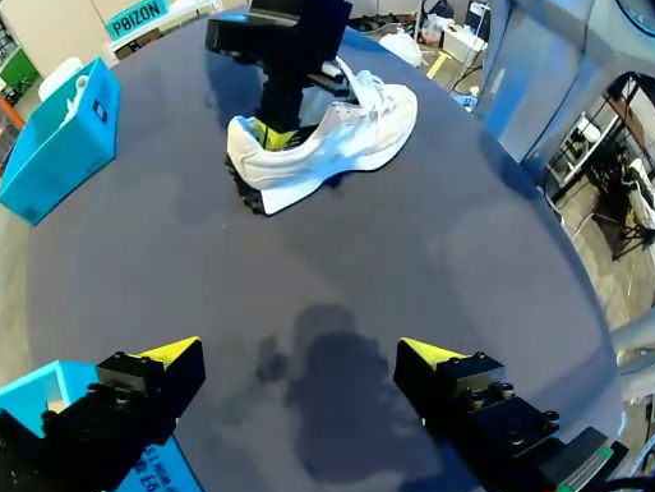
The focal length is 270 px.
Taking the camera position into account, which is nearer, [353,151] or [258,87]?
[353,151]

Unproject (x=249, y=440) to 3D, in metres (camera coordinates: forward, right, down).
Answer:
(0.234, -0.080, 0.217)

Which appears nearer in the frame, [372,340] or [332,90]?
[332,90]

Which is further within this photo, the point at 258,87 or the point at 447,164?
the point at 258,87

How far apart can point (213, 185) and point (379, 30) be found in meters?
2.548

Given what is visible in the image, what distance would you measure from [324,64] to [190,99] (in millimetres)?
394

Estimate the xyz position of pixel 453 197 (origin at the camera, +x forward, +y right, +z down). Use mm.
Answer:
(341, 176, -65)

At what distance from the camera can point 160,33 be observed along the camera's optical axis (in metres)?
1.133

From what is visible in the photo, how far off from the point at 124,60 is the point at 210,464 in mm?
1190

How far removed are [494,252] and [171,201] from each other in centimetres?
46.2

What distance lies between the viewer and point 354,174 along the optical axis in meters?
0.356

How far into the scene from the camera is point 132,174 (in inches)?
14.77

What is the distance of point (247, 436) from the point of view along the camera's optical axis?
236mm

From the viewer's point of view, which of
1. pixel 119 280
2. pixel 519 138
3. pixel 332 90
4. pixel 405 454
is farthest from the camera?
pixel 519 138

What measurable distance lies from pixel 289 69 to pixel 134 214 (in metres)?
0.326

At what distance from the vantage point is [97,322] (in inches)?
10.94

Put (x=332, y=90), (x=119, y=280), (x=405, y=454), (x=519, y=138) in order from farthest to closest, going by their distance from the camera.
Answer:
1. (x=519, y=138)
2. (x=119, y=280)
3. (x=405, y=454)
4. (x=332, y=90)

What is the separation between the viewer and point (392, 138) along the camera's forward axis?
0.326 metres

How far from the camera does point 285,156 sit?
0.268m

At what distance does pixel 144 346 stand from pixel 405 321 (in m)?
0.321

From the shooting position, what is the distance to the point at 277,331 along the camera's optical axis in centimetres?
28.2

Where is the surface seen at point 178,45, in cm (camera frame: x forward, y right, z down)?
(57.9, -45.5, -63.9)

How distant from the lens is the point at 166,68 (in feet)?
1.697
